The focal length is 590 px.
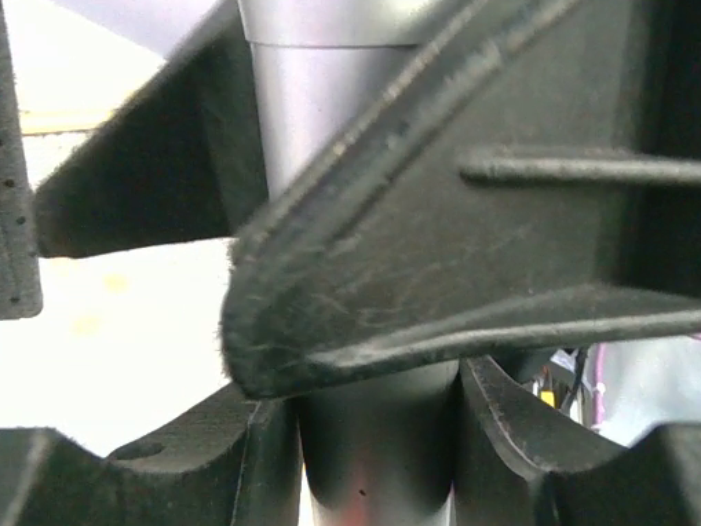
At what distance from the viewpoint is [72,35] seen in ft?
2.166

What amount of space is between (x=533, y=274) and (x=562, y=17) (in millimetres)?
33

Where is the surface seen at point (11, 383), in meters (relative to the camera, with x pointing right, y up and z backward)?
(-0.195, -0.070, -0.354)

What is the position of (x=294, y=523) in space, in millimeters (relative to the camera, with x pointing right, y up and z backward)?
(-10, -47, -108)

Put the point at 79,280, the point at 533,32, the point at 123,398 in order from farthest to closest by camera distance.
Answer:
the point at 79,280, the point at 123,398, the point at 533,32

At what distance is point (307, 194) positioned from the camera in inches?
2.38

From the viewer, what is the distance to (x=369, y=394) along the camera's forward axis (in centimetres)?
10.2

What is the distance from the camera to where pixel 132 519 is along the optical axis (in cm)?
4.9

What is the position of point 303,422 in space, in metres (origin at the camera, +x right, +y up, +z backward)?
(-0.009, -0.030, -0.111)

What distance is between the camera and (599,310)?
8.4 cm

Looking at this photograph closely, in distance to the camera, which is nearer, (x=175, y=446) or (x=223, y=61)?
(x=175, y=446)

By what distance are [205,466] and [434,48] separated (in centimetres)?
5.0

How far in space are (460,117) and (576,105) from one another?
0.073ft

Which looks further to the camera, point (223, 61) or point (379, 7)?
point (223, 61)

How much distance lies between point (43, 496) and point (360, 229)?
1.42 inches

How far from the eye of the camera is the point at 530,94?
0.233 feet

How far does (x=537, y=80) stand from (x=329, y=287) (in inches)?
1.44

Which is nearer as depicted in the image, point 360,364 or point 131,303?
point 360,364

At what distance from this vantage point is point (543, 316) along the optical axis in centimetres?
8.1

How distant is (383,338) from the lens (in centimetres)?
7.0

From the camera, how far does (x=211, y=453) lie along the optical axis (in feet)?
0.235

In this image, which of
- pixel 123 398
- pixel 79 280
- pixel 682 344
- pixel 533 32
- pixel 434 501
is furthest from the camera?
pixel 682 344

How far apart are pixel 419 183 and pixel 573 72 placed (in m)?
0.029
